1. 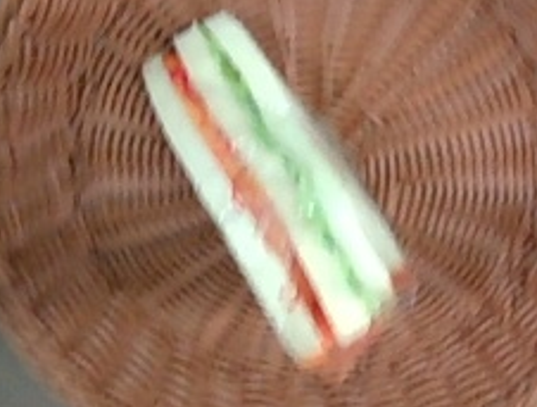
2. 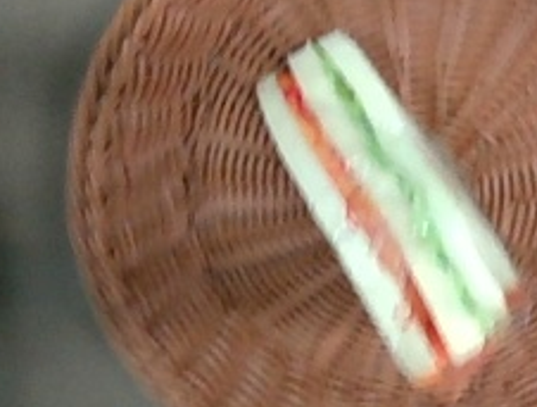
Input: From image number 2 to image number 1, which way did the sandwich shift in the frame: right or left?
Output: Left.
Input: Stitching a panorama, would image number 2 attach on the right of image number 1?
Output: No.
